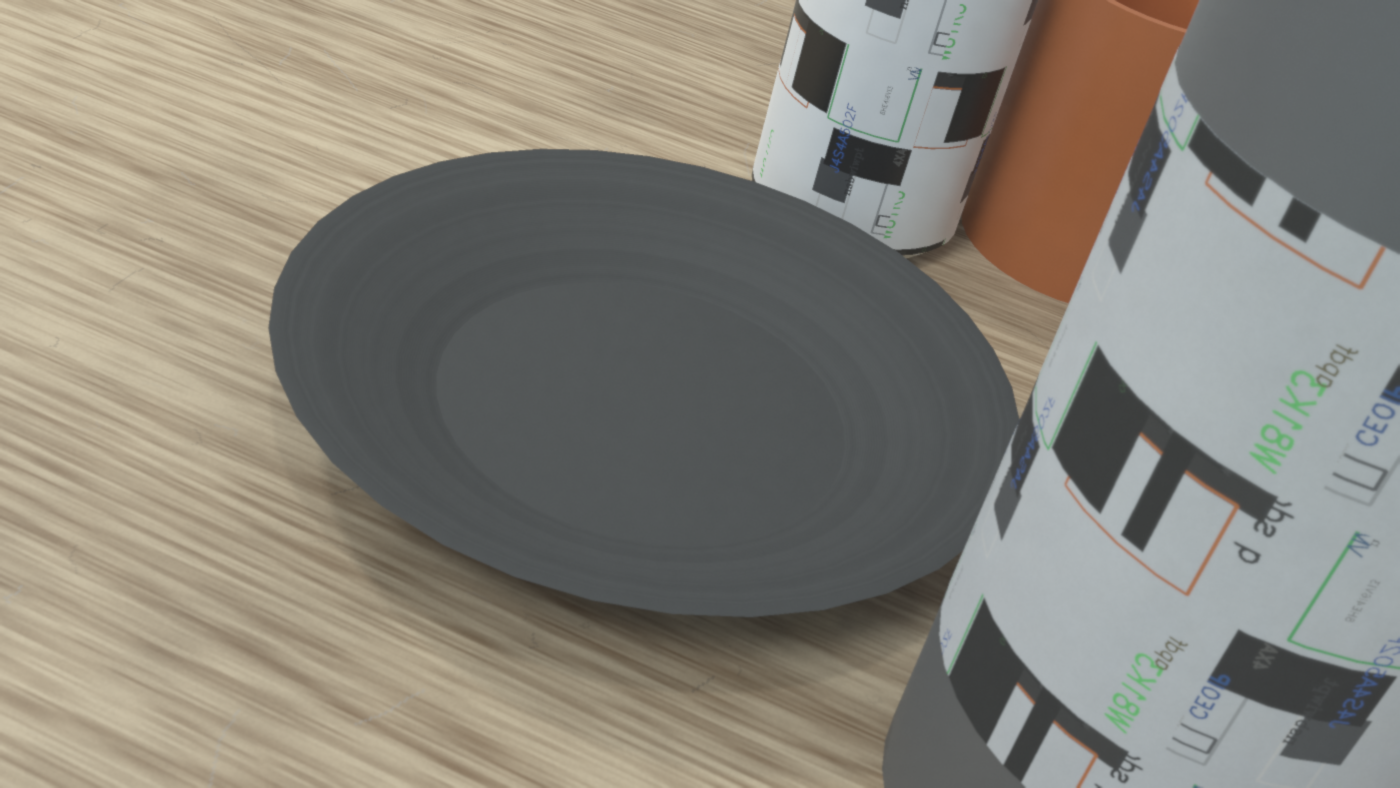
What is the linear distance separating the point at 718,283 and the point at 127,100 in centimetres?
18.8

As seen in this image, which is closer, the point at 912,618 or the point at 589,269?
the point at 912,618

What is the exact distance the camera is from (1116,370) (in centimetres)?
22.3

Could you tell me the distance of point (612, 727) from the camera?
0.300 metres

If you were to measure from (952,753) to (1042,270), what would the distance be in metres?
0.229

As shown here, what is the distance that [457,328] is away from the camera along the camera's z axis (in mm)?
387

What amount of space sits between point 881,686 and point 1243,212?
0.156m

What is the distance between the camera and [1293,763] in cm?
23.0

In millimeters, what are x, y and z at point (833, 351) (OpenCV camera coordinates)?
(36, -12, 408)

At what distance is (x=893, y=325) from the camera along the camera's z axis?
40.9 cm

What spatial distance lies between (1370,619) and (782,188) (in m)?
0.273

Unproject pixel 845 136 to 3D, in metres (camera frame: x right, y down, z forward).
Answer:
(0.042, -0.075, 0.436)

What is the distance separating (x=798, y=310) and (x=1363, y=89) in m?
0.244

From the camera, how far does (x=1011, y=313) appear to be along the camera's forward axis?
0.457 meters

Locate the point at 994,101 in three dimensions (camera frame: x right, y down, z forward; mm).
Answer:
(87, -86, 440)

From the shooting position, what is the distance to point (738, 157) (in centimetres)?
50.1

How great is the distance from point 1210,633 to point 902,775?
0.288 ft

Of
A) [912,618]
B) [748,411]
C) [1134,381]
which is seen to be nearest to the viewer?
[1134,381]

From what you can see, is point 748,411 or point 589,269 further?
point 589,269

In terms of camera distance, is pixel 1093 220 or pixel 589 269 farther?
pixel 1093 220

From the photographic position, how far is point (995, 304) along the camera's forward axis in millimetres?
459

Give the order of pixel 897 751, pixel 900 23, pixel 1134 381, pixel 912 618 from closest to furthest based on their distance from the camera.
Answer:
1. pixel 1134 381
2. pixel 897 751
3. pixel 912 618
4. pixel 900 23

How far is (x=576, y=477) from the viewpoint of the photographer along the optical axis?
0.351m
